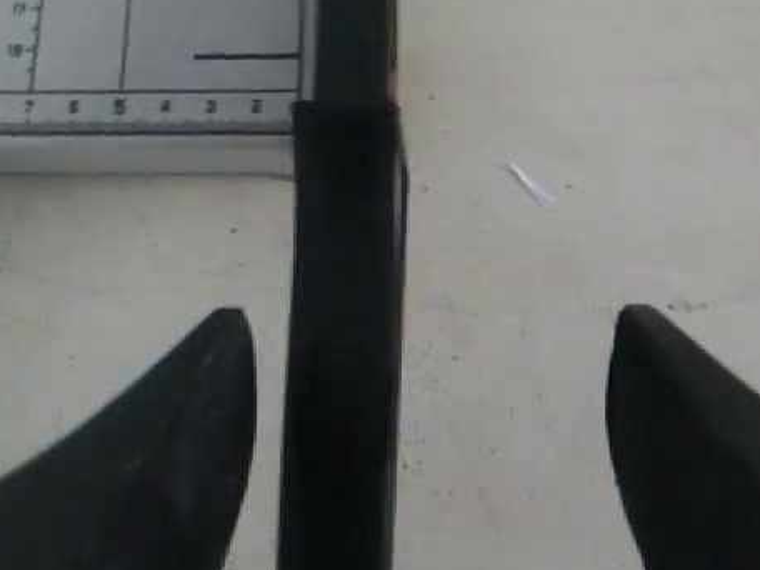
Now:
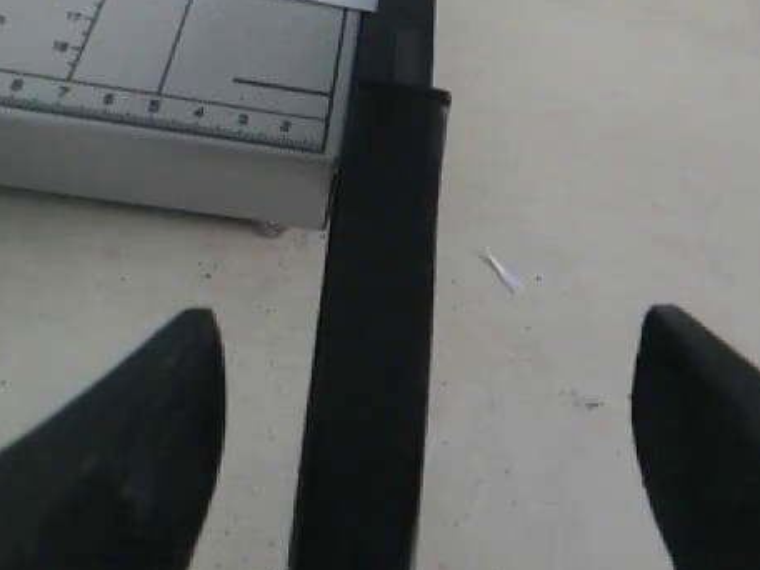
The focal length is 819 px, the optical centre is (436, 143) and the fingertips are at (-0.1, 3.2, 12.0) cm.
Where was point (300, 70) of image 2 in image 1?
[263, 31]
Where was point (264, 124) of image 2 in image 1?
[233, 107]
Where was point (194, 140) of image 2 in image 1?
[162, 139]
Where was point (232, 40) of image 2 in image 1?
[186, 6]
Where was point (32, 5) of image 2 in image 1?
out of view
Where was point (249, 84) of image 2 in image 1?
[211, 59]
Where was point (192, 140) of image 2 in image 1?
[163, 140]
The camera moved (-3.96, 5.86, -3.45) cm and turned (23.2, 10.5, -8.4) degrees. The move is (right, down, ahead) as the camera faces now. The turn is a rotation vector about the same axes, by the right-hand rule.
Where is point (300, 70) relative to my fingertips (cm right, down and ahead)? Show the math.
Match in image 1: (263, 31)
Lens distortion: small
Corrected for the turn = (263, 31) rotated by (-23.2, -10.5, 8.4) degrees = (85, 333)
Parallax in y = 333 - 70 = 263 px
Pixels from centre = 333 - 143 = 190 px
Depth = (focal length * move down - pixels from centre * move ahead) / parallax = (819 * 5.86 - 190 * (-3.45)) / 263 = (4799.34 - (-655.5)) / 263 = 5454.84 / 263 = 20.7 cm
Right of the camera = (x - centre x) * depth / focal length = (300 - 436) * 20.7 / 819 = -3.4 cm
Down from the camera = (y - centre y) * depth / focal length = (70 - 143) * 20.7 / 819 = -1.8 cm
Offset = (right, down, depth) - fingertips = (-3.4, -1.8, 20.7) - (-0.1, 3.2, 12.0) = (-3.3, -5.0, 8.7) cm
Is that point where the fingertips would close? no
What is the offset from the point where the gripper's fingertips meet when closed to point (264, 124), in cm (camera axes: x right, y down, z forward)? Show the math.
Match in image 1: (233, 107)
Lens distortion: small
Corrected for the turn = (233, 107) rotated by (-23.2, -10.5, 8.4) degrees = (26, 414)
Parallax in y = 414 - 124 = 290 px
Pixels from centre = 414 - 143 = 271 px
Depth = (focal length * move down - pixels from centre * move ahead) / parallax = (819 * 5.86 - 271 * (-3.45)) / 290 = (4799.34 - (-934.95)) / 290 = 5734.29 / 290 = 19.8 cm
Right of the camera = (x - centre x) * depth / focal length = (264 - 436) * 19.8 / 819 = -4.2 cm
Down from the camera = (y - centre y) * depth / focal length = (124 - 143) * 19.8 / 819 = -0.5 cm
Offset = (right, down, depth) - fingertips = (-4.2, -0.5, 19.8) - (-0.1, 3.2, 12.0) = (-4.1, -3.7, 7.8) cm
Is that point where the fingertips would close? no
